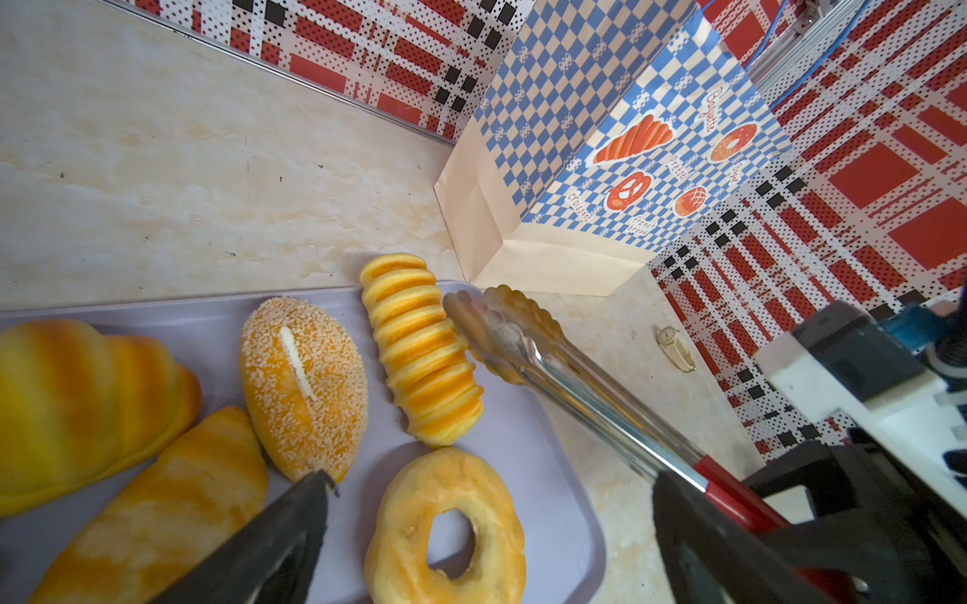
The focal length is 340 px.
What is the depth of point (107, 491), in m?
0.157
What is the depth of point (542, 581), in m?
0.246
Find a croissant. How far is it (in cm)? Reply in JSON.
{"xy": [98, 397], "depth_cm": 13.5}
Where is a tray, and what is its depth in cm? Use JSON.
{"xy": [196, 325], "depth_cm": 21.1}
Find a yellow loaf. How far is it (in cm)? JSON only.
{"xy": [438, 393], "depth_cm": 24.3}
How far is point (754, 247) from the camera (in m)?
0.635
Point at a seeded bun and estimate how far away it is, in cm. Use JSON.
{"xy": [303, 391], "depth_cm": 17.8}
